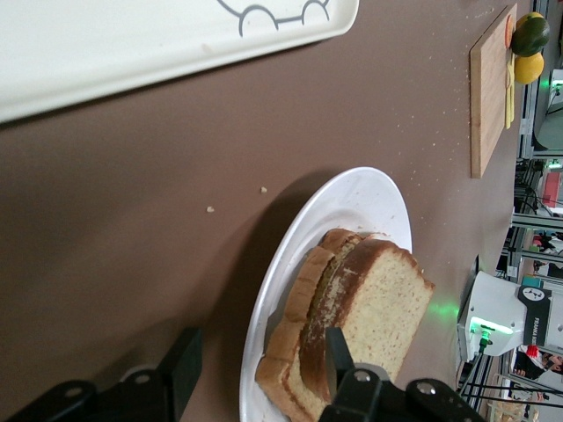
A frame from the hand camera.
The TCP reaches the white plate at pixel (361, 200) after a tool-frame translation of 6.8 cm to the right, 6.5 cm up and 9.7 cm forward.
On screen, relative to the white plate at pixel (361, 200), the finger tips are lower.
